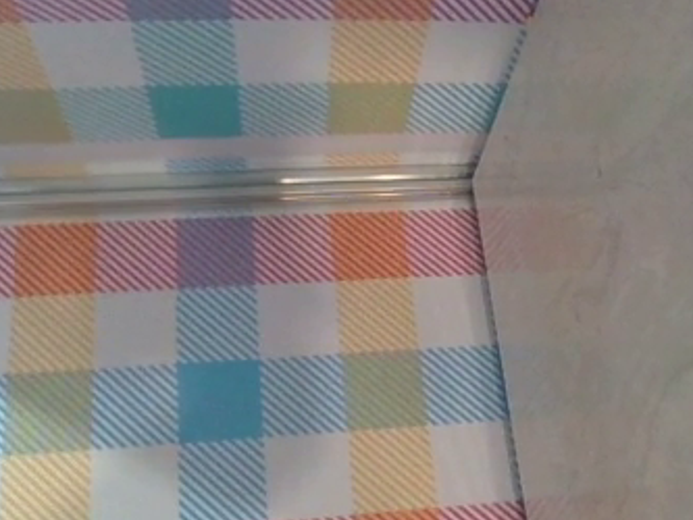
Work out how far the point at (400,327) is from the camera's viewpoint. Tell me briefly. I'd say 91.4 cm.
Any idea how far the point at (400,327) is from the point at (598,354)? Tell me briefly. 35.5 cm
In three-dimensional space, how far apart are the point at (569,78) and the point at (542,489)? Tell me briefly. Approximately 35.7 cm.
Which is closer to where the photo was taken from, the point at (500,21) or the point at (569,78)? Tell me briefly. Closer: the point at (569,78)
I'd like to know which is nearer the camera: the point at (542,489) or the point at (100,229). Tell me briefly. Looks like the point at (542,489).
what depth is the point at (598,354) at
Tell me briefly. 58.1 cm from the camera.
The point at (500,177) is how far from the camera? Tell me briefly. Looks like 81.7 cm.
